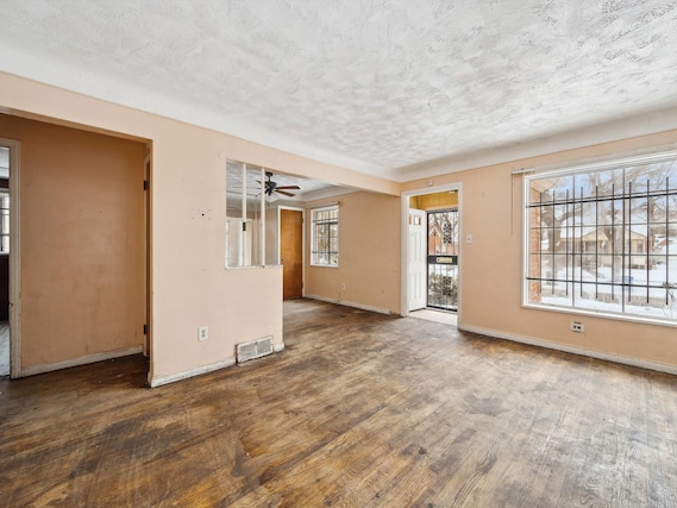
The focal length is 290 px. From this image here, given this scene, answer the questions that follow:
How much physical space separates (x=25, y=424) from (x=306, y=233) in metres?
5.84

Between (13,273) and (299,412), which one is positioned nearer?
(299,412)

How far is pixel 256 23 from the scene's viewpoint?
177 centimetres

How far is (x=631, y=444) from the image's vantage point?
1.84m

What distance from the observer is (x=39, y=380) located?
2783mm

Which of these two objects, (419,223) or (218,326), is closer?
(218,326)

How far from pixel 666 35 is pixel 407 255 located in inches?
153

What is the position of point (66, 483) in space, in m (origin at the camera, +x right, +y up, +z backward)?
(-1.42, -1.20, -1.56)

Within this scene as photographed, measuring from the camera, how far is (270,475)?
161 centimetres

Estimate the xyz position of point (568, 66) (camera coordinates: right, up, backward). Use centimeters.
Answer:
(173, 141, -212)

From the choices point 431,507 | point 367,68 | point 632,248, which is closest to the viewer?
point 431,507

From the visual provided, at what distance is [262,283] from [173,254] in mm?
1003

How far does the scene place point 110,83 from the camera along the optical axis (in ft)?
7.91

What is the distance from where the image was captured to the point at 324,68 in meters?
2.19

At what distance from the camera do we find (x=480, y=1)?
1576 mm

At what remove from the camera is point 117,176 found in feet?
11.1

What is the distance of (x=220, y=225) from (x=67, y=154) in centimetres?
174

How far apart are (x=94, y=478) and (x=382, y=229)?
4.97m

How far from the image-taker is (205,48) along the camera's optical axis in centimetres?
200

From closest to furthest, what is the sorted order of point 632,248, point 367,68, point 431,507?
point 431,507
point 367,68
point 632,248

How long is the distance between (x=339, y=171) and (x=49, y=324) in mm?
3769

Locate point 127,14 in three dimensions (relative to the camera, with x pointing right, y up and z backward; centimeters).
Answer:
(-123, 140, -173)
